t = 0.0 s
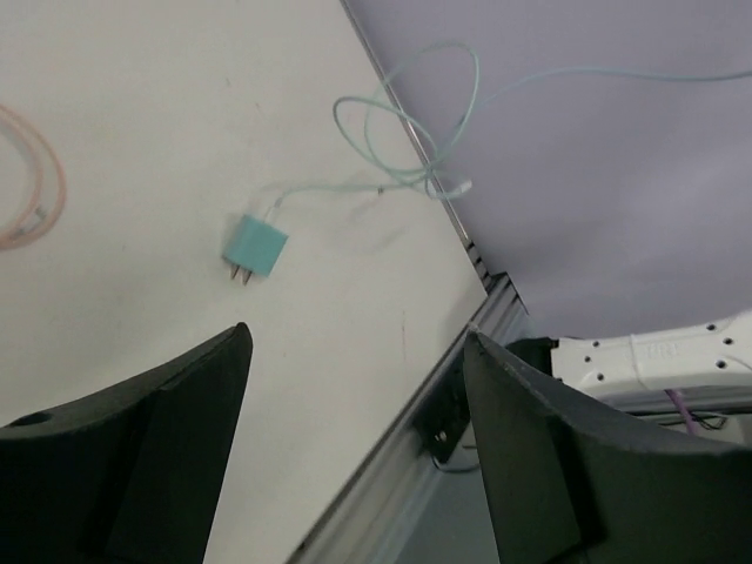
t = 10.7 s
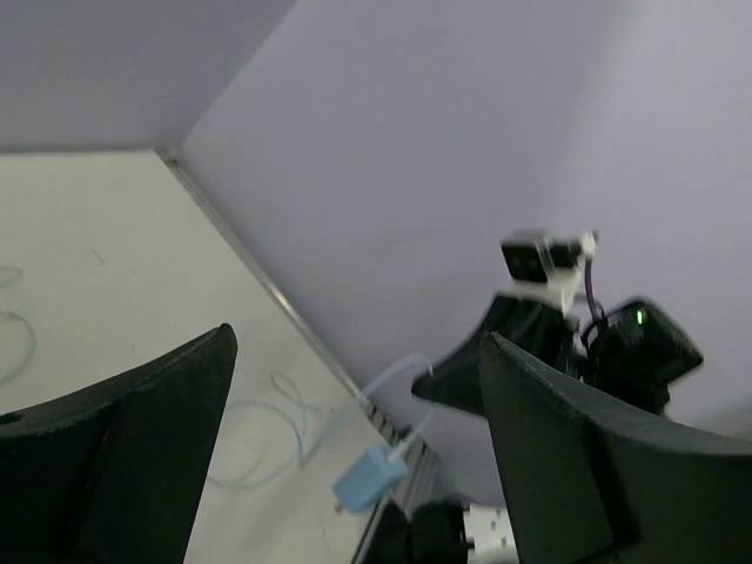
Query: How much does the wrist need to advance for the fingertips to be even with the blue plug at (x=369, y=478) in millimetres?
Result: 25 millimetres
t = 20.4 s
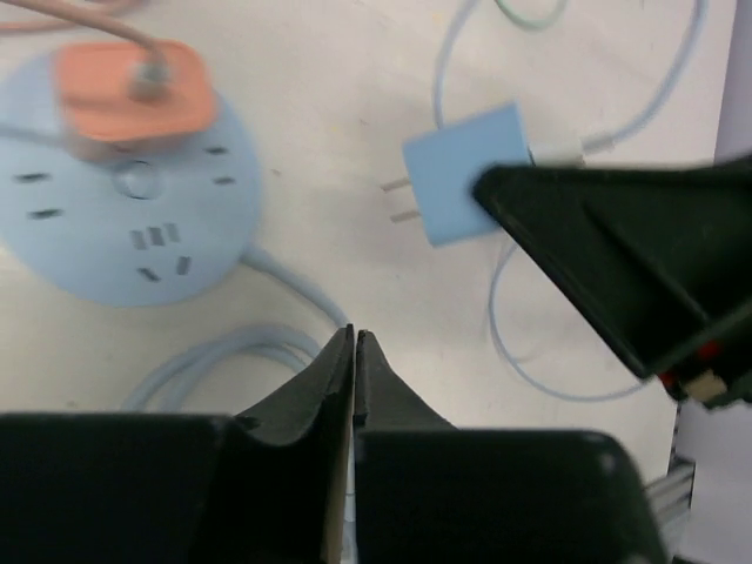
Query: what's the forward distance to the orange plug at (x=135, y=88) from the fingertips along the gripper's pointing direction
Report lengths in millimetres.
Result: 51 millimetres
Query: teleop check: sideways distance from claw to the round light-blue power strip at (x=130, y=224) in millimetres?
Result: 90 millimetres to the left
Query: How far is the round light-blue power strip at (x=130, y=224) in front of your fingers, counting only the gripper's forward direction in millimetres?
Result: 49 millimetres
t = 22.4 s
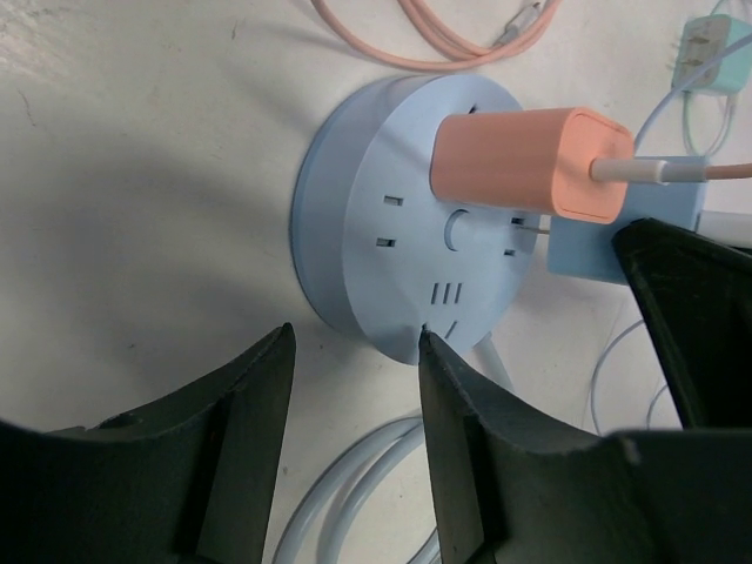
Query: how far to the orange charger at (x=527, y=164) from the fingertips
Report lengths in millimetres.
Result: 73 millimetres
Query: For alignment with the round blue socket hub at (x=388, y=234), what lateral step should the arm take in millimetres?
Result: 10 millimetres to the right
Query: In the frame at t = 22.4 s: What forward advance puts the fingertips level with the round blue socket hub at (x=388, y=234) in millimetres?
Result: 21 millimetres
